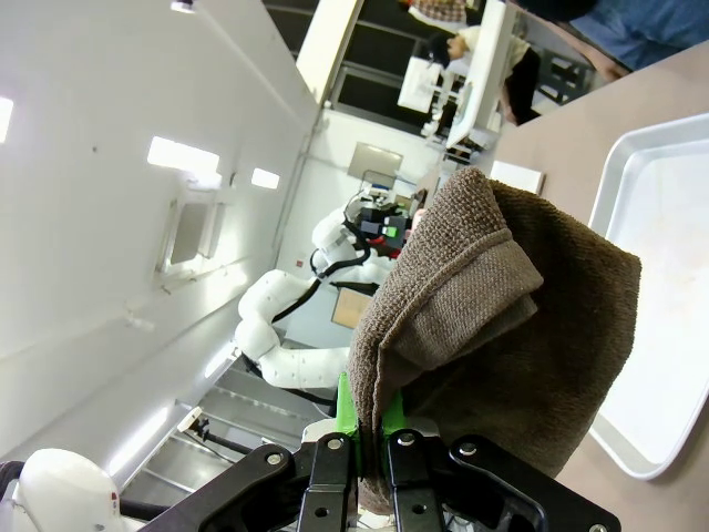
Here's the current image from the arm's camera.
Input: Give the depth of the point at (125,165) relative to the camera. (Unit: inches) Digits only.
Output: 83
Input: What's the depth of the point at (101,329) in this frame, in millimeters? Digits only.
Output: 2257
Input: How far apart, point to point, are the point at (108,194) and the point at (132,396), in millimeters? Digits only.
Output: 1663
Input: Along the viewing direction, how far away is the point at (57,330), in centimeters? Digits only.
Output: 182
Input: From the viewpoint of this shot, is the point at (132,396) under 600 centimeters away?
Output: Yep.
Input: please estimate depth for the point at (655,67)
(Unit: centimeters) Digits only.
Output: 40
